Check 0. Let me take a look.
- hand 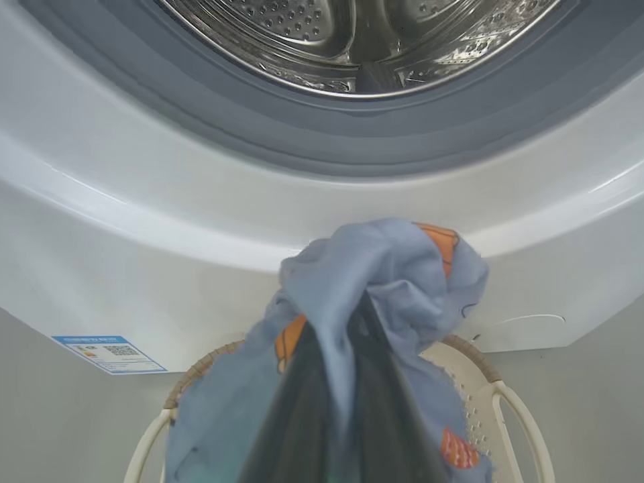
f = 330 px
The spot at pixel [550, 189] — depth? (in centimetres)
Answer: 21.8 centimetres
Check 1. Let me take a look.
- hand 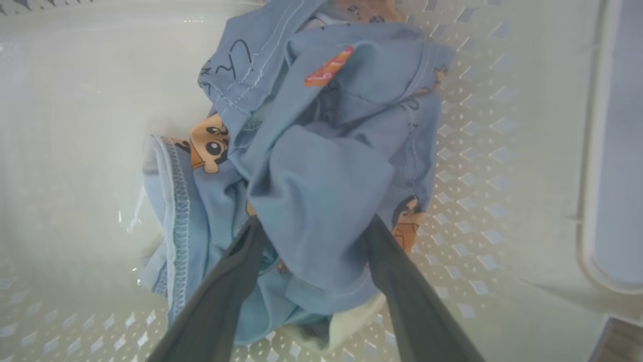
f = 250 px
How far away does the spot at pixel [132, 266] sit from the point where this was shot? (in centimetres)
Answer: 17.5 centimetres
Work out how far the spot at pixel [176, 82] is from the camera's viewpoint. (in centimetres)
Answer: 16.7 centimetres
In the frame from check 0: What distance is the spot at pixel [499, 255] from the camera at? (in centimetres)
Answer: 25.0 centimetres
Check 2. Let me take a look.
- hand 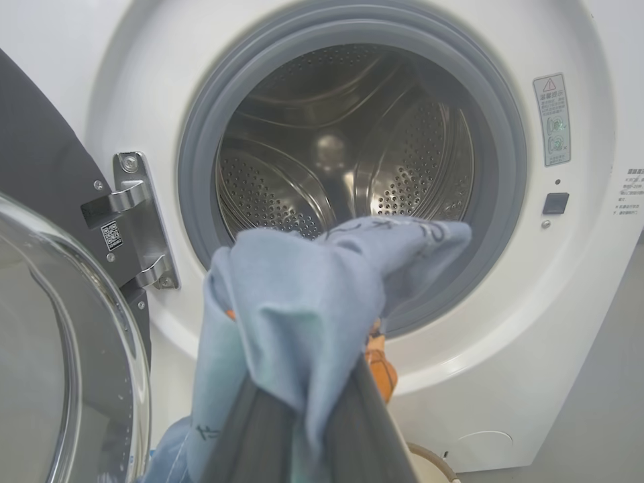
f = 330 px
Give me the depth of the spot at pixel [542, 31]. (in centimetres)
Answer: 26.1 centimetres
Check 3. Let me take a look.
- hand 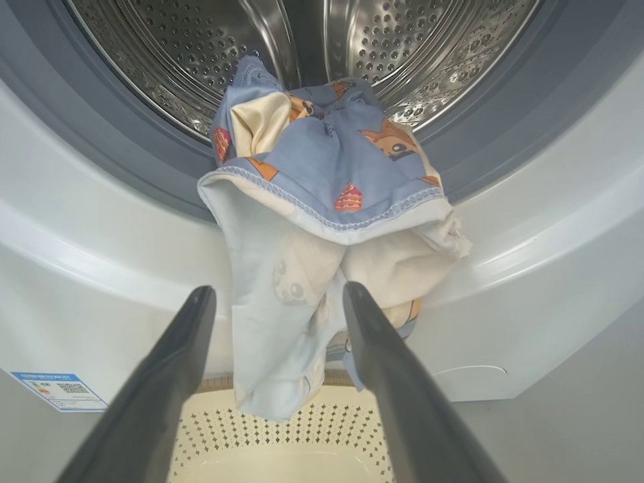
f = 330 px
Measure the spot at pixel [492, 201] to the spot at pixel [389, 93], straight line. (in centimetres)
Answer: 32.8 centimetres
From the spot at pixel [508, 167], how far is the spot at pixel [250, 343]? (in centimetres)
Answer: 19.6 centimetres
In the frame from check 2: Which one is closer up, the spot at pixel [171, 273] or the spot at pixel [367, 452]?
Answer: the spot at pixel [367, 452]
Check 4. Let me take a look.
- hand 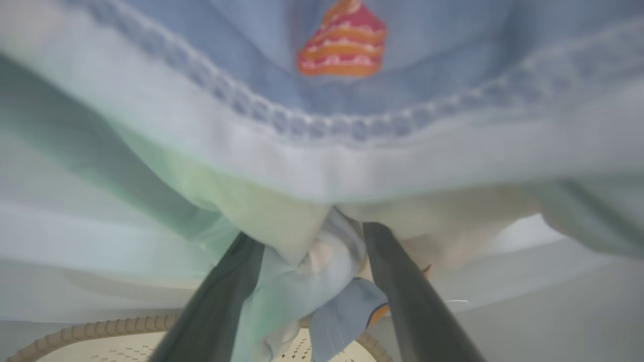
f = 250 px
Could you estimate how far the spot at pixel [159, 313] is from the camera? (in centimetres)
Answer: 18.2 centimetres
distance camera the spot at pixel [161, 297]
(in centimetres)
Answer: 17.2 centimetres
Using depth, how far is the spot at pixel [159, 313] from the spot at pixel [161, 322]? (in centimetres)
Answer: 0.8 centimetres
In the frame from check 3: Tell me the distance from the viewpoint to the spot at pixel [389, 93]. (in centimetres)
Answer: 49.8 centimetres
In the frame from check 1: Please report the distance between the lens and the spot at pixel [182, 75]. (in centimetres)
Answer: 16.7 centimetres
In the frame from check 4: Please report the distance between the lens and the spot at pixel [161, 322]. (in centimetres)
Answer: 17.7 centimetres
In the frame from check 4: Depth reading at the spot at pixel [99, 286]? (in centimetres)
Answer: 14.7 centimetres
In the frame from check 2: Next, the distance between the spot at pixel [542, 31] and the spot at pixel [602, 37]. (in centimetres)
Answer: 4.6 centimetres
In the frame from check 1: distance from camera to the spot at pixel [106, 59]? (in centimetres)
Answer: 15.1 centimetres
